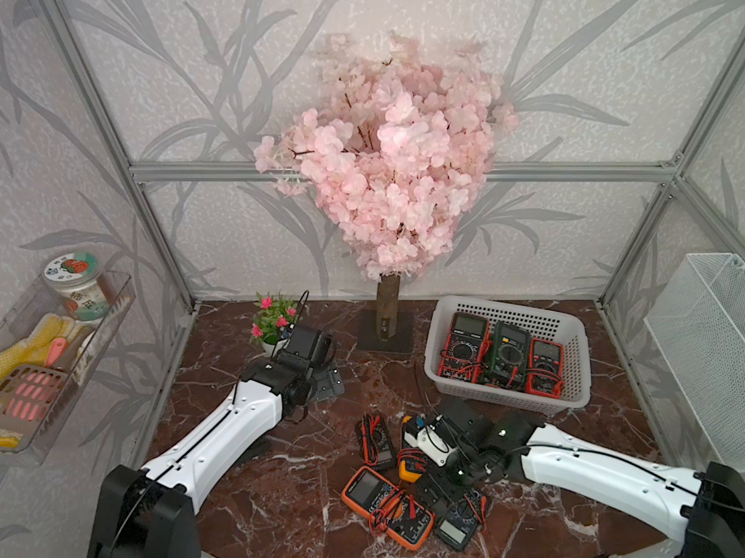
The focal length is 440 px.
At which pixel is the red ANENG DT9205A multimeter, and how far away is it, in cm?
(465, 355), 100.3 cm
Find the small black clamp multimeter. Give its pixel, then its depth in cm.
(376, 447), 90.6 cm
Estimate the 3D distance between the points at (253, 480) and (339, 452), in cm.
18.5
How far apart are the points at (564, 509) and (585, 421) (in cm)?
21.7
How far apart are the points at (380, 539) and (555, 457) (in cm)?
43.9
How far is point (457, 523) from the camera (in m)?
0.818
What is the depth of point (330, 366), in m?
0.818
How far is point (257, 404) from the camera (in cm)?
55.3
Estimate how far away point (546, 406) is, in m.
0.951
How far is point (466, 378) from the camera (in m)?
0.979
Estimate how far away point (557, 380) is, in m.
0.983
